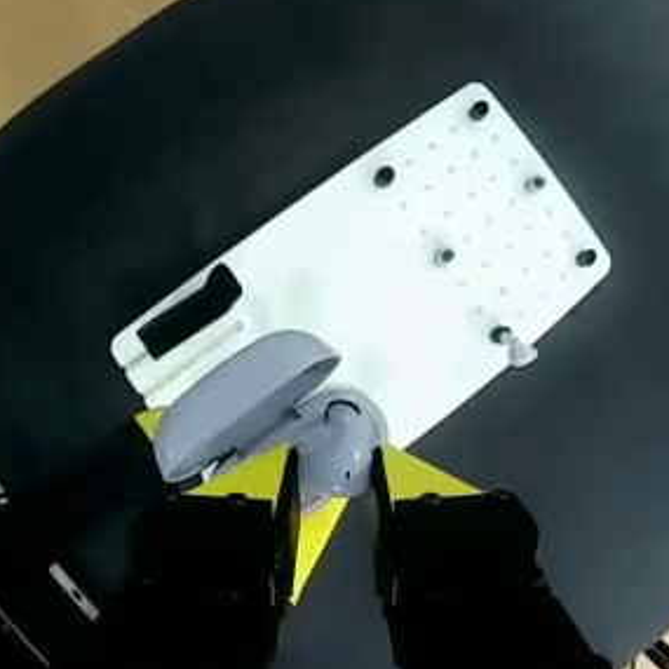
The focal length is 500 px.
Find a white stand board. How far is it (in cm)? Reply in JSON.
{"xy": [348, 268], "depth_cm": 29.6}
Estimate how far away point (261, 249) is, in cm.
29.2
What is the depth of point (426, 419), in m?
0.292
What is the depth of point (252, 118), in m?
0.307
